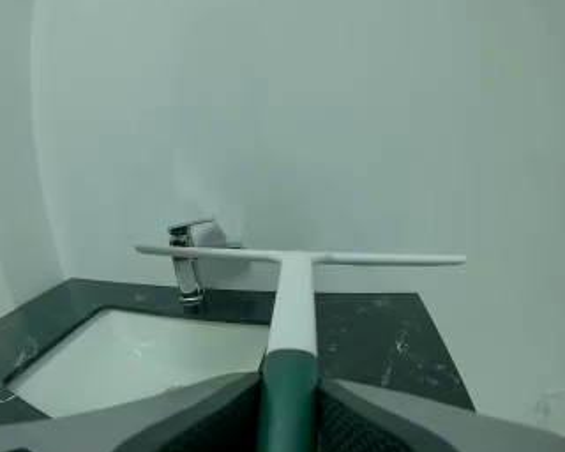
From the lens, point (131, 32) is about 50.9 centimeters away.
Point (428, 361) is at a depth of 32.4 centimeters.
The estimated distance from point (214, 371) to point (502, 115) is 69.6 centimeters.
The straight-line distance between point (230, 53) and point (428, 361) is 64.8 centimeters.
